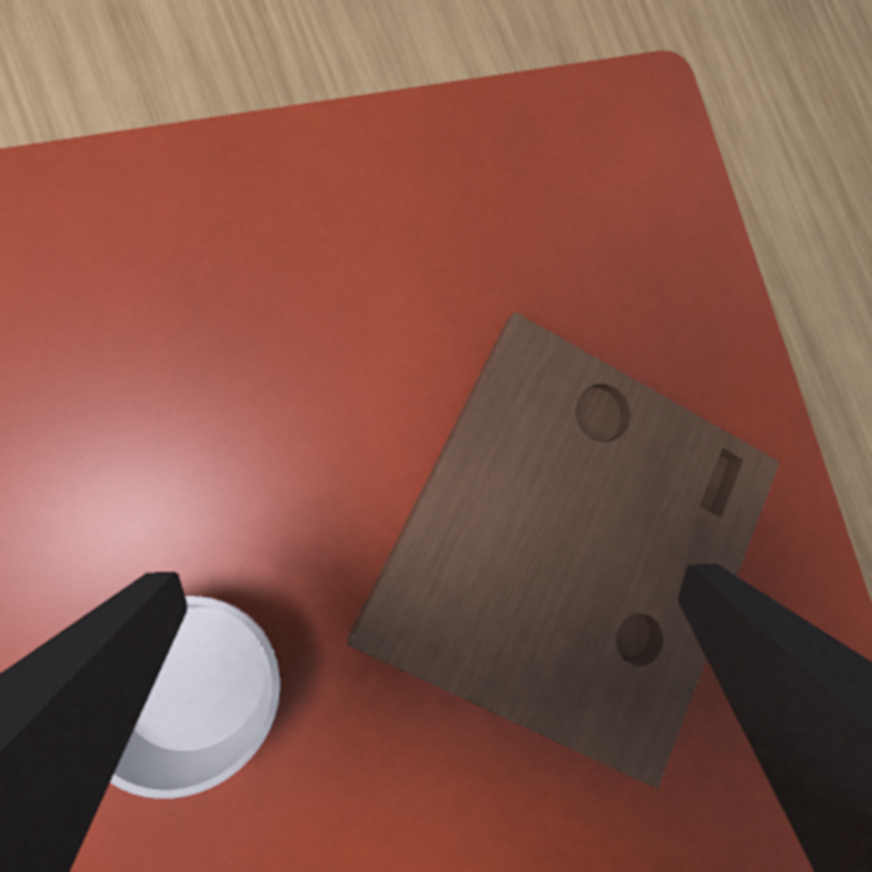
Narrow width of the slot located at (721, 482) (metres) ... 0.009 metres
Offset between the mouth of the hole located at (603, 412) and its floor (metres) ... 0.006 metres
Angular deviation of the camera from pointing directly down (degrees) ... 11 deg
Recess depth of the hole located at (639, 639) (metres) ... 0.008 metres
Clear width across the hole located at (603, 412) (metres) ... 0.019 metres
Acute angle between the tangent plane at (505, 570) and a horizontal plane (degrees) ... 0 deg
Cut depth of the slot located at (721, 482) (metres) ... 0.006 metres
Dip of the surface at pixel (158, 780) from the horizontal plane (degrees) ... 74 deg
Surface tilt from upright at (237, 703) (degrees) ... 90 deg
